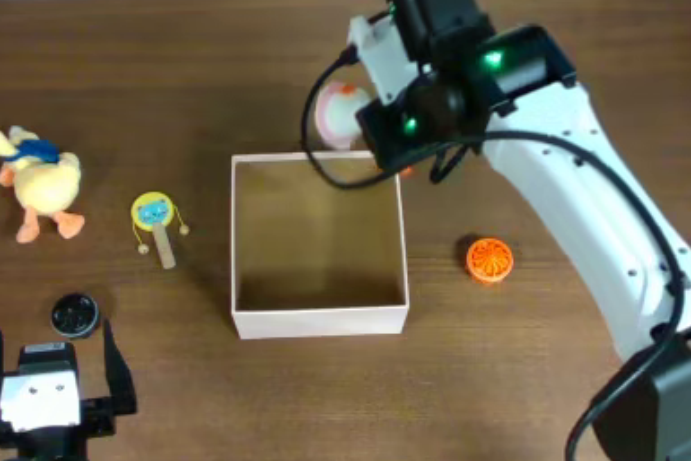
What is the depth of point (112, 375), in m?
0.715
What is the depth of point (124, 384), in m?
0.728
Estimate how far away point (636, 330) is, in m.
0.469
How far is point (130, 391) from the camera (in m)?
0.731
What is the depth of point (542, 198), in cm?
53.4
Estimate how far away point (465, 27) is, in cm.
60.6
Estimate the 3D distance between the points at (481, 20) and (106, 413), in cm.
44.8
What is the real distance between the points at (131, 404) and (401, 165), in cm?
32.8
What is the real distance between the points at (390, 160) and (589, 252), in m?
0.249
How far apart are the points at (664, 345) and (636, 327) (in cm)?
2.1
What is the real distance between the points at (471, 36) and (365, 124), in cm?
13.8
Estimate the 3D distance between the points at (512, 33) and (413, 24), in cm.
8.8
